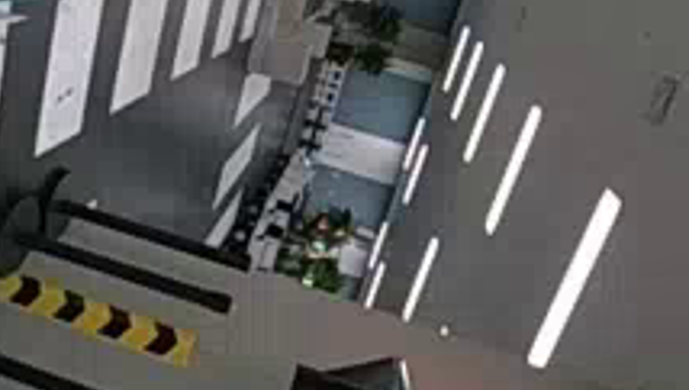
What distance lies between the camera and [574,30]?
6.24 metres

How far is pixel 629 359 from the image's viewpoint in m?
3.54

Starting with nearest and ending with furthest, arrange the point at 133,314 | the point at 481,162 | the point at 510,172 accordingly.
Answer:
the point at 133,314 → the point at 510,172 → the point at 481,162

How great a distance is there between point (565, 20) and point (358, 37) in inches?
365.31

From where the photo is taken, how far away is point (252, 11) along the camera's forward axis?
599.5cm

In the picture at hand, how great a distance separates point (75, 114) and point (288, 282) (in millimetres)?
1257

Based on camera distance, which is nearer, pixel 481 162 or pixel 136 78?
pixel 136 78

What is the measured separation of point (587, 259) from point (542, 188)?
4.559 ft

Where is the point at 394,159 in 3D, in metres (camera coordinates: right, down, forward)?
(1.088, -0.842, 16.723)

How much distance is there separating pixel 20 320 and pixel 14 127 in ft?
2.65

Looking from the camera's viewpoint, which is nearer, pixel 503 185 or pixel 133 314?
pixel 133 314

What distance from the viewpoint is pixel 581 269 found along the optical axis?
4.39 metres

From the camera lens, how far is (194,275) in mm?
3221

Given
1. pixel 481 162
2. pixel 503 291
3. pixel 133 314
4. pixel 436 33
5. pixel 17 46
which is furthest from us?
pixel 436 33

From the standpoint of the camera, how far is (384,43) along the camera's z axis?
1561.8cm

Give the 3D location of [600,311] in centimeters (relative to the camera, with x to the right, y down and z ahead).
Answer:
(134.4, 61.8, 400.6)

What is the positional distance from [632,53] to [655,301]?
1.95 m

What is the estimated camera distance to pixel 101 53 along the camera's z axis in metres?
2.91

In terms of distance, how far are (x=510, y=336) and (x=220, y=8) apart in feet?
10.28

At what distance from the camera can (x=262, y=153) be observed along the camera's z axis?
10.21 m

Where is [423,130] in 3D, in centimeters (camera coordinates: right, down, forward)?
(152.6, -131.9, 1454.1)

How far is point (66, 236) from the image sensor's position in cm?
308.7

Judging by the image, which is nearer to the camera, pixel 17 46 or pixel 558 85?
pixel 17 46
